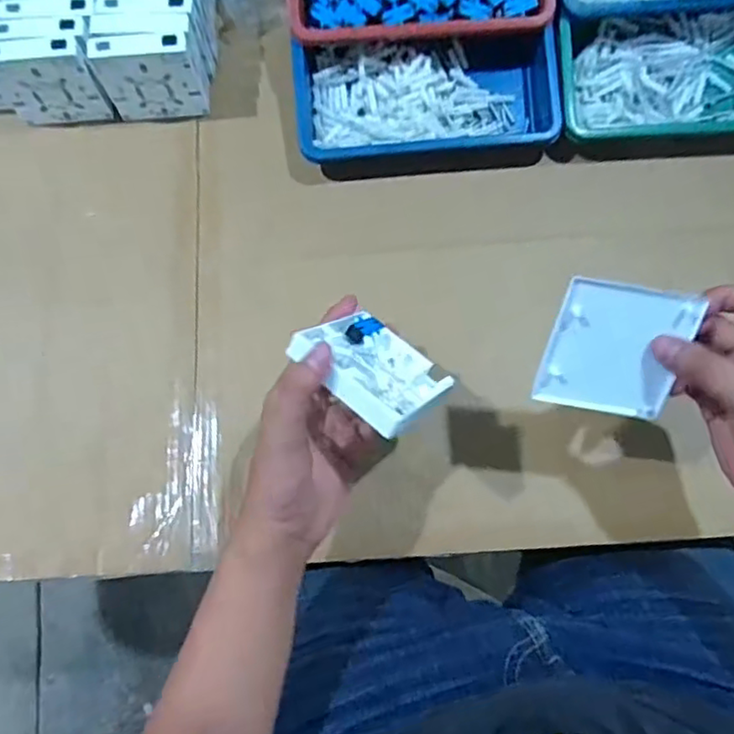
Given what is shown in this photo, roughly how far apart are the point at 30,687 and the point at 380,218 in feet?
3.68

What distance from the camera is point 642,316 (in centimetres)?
38.6

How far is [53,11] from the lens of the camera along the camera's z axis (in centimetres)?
55.0

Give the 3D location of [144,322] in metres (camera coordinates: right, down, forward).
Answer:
(-0.196, -0.040, 0.558)

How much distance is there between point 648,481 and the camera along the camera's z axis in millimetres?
512

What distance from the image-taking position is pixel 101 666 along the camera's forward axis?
116.8 cm

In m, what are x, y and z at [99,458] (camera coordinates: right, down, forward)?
(-0.224, 0.077, 0.532)

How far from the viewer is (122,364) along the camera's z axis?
54.7 centimetres

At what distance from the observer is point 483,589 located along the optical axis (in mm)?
498

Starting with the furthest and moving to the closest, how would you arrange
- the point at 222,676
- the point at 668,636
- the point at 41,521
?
1. the point at 41,521
2. the point at 668,636
3. the point at 222,676

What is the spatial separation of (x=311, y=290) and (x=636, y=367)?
1.000ft

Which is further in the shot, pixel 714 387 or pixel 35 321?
pixel 35 321

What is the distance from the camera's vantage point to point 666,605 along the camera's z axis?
0.48 m

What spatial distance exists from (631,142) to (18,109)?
57.3 centimetres

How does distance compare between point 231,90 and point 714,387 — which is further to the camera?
point 231,90

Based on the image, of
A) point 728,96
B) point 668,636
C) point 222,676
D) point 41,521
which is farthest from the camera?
point 728,96

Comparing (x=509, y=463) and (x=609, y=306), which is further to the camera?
(x=509, y=463)

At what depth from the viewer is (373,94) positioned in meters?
0.59

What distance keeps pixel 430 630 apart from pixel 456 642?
0.02 metres

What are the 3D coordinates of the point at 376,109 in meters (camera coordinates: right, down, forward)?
(0.009, -0.238, 0.585)

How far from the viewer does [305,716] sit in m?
0.42

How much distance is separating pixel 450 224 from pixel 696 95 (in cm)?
25.4

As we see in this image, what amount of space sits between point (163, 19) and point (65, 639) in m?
1.10
